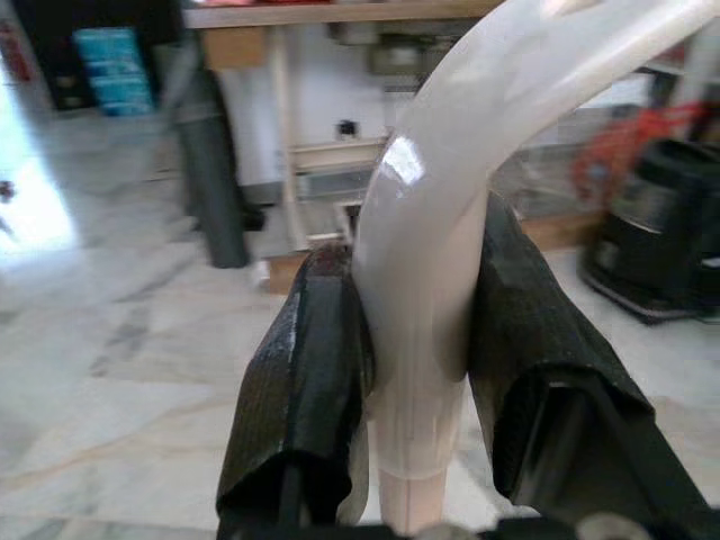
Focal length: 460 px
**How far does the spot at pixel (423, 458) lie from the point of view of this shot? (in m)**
Roughly 0.103 metres

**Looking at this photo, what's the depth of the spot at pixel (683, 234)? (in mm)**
Roughly 1016 millimetres

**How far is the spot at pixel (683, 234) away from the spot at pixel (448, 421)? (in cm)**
Roughly 115.6 centimetres

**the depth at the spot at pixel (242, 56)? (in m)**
Roughly 1.023 metres

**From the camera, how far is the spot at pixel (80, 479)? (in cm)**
Roughly 85.7 centimetres

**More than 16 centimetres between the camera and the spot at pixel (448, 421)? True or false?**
False

